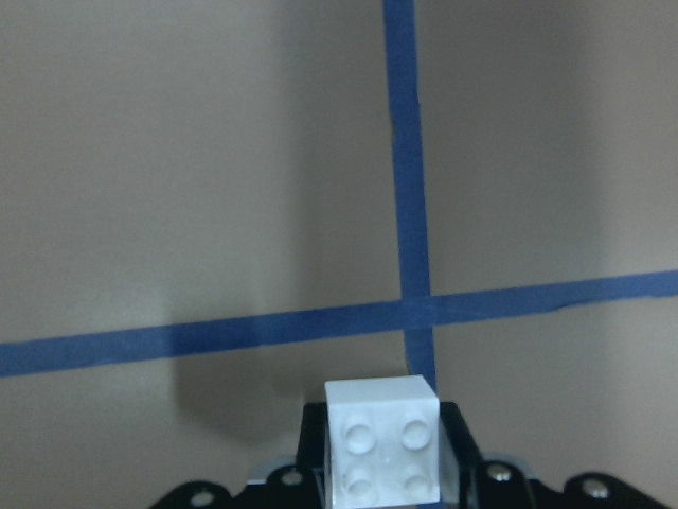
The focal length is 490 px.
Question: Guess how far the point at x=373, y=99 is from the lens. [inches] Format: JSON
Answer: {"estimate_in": 6.2}

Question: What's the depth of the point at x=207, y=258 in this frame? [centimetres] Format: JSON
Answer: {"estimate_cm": 15.2}

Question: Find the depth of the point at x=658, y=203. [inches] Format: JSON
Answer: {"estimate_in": 7.0}

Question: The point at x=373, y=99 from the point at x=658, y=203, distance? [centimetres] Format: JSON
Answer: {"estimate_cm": 11.0}

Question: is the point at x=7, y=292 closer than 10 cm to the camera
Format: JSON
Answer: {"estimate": false}

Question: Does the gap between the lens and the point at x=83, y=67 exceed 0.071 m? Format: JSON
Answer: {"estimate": true}

